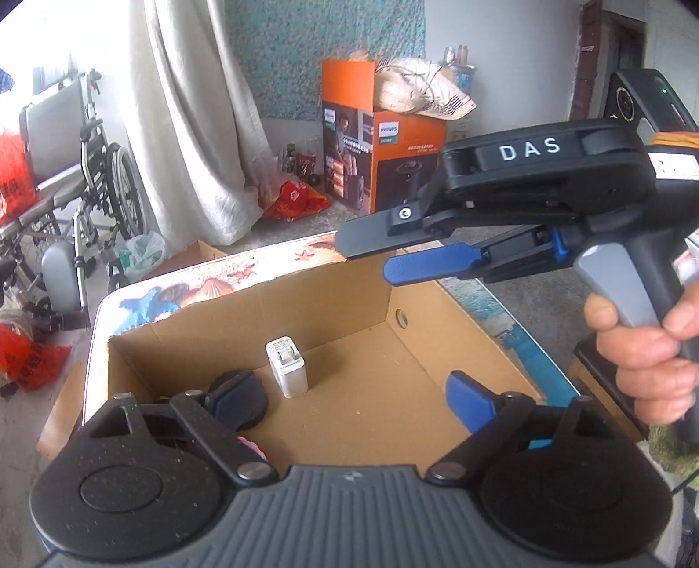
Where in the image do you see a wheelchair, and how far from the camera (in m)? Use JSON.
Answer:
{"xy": [85, 175], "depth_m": 0.841}

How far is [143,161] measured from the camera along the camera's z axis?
0.957 metres

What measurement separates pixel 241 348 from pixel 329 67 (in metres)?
1.433

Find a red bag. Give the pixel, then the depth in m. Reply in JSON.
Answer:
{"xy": [296, 199], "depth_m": 1.455}

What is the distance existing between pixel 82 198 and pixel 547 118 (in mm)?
3760

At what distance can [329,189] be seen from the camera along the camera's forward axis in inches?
69.46

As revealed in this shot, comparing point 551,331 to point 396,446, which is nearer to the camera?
point 396,446

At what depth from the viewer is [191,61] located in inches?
31.65

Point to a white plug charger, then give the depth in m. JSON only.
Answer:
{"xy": [285, 366], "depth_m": 0.299}

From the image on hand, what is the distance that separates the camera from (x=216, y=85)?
94.7cm

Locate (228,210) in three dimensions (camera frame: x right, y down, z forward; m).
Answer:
(-0.481, -0.295, 1.222)

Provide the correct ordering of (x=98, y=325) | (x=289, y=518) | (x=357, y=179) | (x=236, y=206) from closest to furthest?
(x=289, y=518)
(x=98, y=325)
(x=236, y=206)
(x=357, y=179)

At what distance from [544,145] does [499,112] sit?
9.659ft

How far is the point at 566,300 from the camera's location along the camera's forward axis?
1.149 metres

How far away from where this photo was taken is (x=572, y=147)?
0.295 feet

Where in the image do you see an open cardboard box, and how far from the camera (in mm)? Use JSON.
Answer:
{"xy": [393, 315], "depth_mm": 380}

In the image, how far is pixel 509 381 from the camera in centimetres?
22.6

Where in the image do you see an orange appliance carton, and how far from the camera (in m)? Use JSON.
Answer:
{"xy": [384, 148], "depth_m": 1.301}

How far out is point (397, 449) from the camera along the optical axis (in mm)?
279

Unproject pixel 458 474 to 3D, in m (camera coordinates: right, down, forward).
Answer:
(0.022, 0.039, 0.056)

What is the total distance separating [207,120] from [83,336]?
3.179ft

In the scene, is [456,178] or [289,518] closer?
[289,518]
